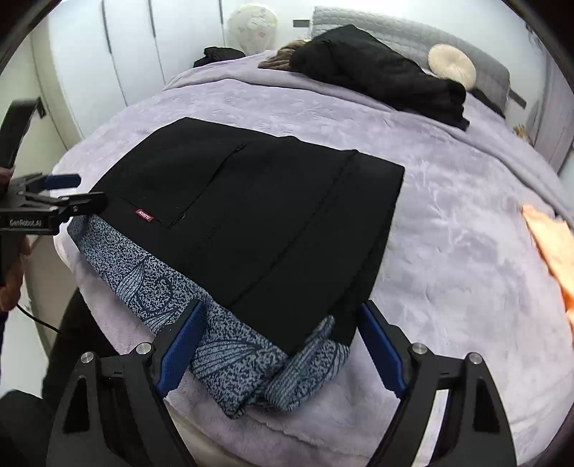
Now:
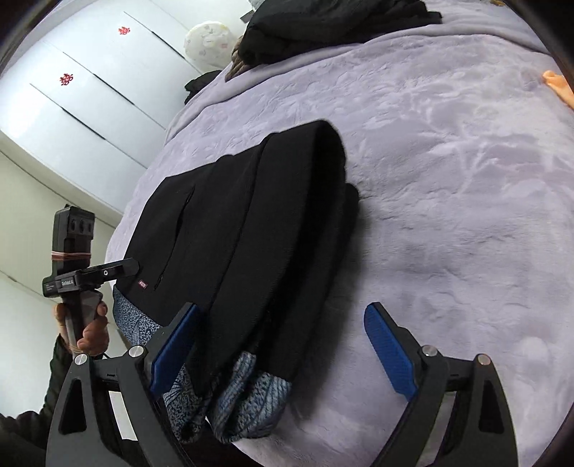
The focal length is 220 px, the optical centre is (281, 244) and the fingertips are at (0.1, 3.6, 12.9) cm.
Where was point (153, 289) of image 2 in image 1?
[165, 226]
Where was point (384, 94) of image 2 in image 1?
[404, 162]
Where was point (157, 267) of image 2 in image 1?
[175, 202]
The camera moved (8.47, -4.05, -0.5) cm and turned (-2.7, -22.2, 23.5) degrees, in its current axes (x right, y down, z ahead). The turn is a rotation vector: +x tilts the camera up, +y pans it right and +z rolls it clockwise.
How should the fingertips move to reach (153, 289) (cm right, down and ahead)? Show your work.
Same point in image 1: (165, 226)
Lens distortion: too large to triangulate
Depth by eye ≈ 17.1 cm
Right of the camera ≈ -11.5 cm
Down from the camera ≈ 4.1 cm
Offset = (right, down, depth) − fingertips = (-11.5, 4.1, 17.1) − (0.1, 3.6, 12.9) = (-11.6, 0.5, 4.2) cm
Would closing now pinch that exact spot? no
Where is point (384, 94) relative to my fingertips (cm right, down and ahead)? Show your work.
Same point in image 1: (404, 162)
Lens distortion: large, but it has little effect on this depth
With the camera's turn undone = (404, 162) rotated by (2.7, 22.2, -23.5) degrees = (487, 40)
Parallax in x = 487 − 384 = 103 px
Pixels from centre = 487 − 281 = 206 px
Depth = (focal length × move right − pixels from centre × move ahead) / parallax = (220 × 8.47 − 206 × (-0.5)) / 103 = (1863.4 − (-103)) / 103 = 1966.4 / 103 = 19.1 cm
Right of the camera ≈ 12.1 cm
Down from the camera ≈ -17.5 cm
Offset = (right, down, depth) − fingertips = (12.1, -17.5, 19.1) − (0.1, 3.6, 12.9) = (12.0, -21.1, 6.2) cm
Would closing now pinch that exact spot? no
